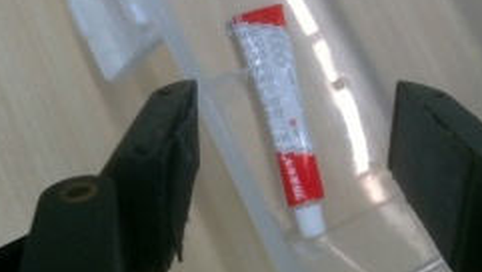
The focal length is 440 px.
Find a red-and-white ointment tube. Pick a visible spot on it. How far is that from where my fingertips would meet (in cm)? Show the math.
Where the fingertips would meet: pixel (289, 117), depth ≈ 11.2 cm
Red-and-white ointment tube: pixel (261, 29), depth ≈ 24.5 cm
Forward = object depth - fingertip depth = 24.5 - 11.2 = 13.3 cm
Right of the fingertips ≈ -0.5 cm
Down from the fingertips ≈ -4.0 cm
Straight-line distance = √(forward² + right² + down²) = √(13.3² + (-0.5)² + (-4.0)²) = 13.9 cm
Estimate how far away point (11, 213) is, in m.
0.237
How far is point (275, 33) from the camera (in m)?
0.245
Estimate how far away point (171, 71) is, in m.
0.251
